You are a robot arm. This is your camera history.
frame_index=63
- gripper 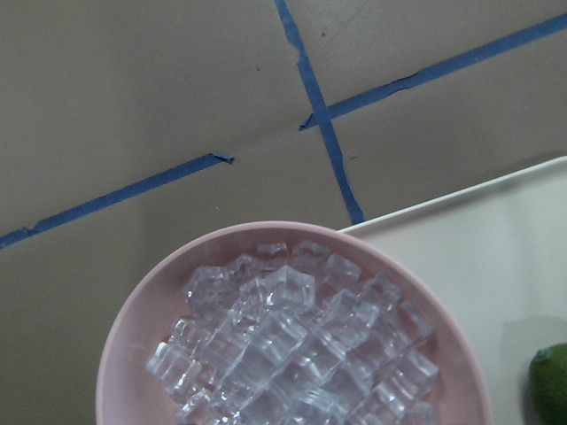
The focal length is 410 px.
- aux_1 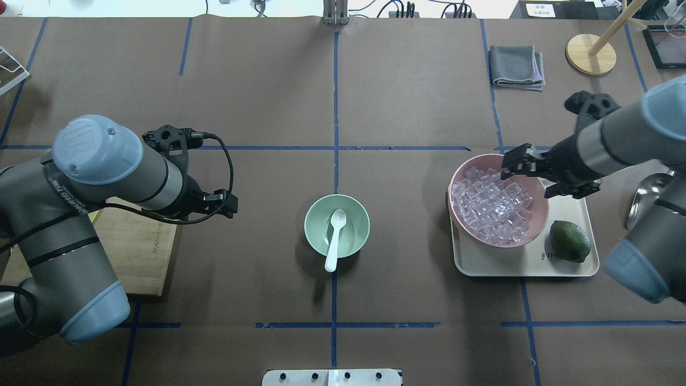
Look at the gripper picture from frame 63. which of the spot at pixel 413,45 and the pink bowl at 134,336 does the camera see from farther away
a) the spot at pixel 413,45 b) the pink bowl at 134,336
a) the spot at pixel 413,45
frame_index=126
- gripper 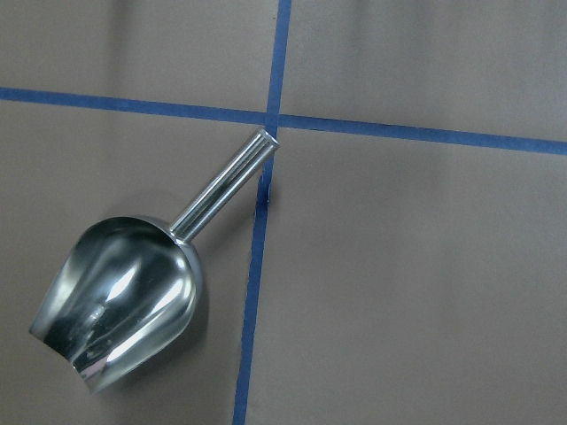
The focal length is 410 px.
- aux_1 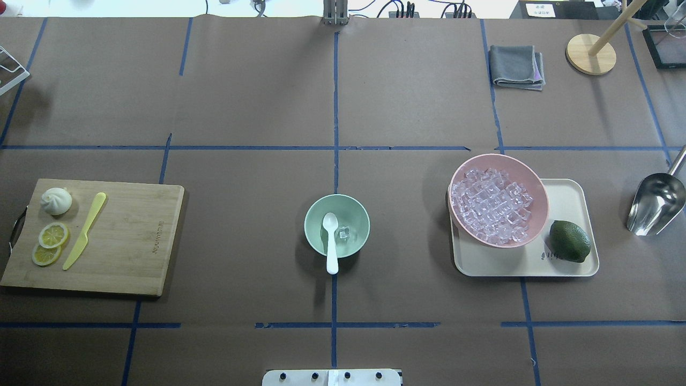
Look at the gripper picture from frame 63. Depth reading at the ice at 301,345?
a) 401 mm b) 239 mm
b) 239 mm
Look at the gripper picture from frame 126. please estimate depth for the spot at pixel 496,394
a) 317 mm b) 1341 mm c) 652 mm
a) 317 mm
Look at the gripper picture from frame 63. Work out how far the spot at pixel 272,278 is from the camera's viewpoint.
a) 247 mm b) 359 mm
a) 247 mm
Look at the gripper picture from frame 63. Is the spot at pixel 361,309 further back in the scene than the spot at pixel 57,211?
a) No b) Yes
a) No
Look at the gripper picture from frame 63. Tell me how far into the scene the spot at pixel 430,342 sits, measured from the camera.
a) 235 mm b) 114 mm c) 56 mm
a) 235 mm
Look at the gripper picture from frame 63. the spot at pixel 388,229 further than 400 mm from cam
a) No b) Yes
a) No
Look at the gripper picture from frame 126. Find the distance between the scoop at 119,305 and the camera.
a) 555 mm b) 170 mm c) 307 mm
c) 307 mm
